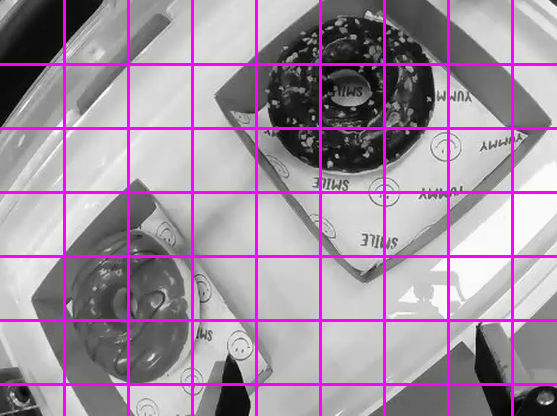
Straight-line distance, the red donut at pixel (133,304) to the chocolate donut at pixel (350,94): 18.2cm.
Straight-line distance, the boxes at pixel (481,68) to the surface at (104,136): 26.3cm.
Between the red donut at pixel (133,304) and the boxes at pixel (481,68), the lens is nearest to the boxes.
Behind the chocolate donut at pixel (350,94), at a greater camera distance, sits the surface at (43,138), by 8.0cm.
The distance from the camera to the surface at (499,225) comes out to 21.3cm.
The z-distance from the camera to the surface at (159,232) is 27.0cm.
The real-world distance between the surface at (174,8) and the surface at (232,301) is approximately 21.0cm.
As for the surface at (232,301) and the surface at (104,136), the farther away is the surface at (104,136).
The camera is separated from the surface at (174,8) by 28.8cm.
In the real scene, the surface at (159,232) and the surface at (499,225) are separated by 20.3cm, point to point.
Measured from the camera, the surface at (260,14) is 27.9cm away.
